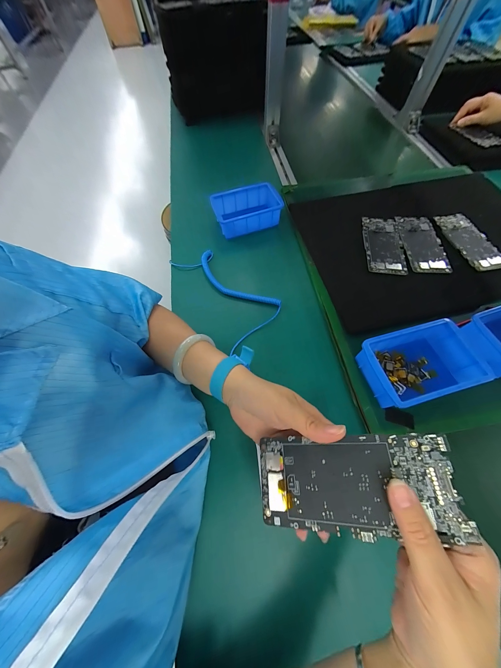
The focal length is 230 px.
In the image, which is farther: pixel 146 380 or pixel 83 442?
pixel 146 380

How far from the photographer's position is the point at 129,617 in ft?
0.556

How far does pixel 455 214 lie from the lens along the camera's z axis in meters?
0.488

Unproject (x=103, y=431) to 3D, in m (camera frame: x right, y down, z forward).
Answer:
(-0.139, 0.092, 0.213)

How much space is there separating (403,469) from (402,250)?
425mm

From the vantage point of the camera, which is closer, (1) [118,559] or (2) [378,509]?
(1) [118,559]

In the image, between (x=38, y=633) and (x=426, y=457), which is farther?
(x=426, y=457)

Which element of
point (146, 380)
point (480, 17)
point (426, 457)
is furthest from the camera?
point (480, 17)

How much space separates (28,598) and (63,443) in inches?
3.45

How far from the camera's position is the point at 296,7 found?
1.359 m

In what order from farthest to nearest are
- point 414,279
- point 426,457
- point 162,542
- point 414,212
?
point 414,212
point 414,279
point 162,542
point 426,457

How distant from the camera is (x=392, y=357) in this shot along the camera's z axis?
35.9 cm

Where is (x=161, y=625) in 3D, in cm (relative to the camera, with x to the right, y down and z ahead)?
(-7.2, 23.5, 18.2)

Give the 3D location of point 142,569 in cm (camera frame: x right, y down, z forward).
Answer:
(-8.9, 19.3, 18.5)

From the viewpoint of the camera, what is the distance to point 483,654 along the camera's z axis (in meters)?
0.129

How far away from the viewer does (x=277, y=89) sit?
0.574 meters

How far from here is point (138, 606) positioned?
175 mm

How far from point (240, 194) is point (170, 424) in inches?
20.25

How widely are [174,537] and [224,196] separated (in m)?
0.600

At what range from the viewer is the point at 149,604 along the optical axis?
180mm

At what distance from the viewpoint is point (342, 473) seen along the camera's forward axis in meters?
0.196

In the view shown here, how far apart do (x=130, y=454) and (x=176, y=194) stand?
1153 mm

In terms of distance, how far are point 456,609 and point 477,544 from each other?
41 millimetres
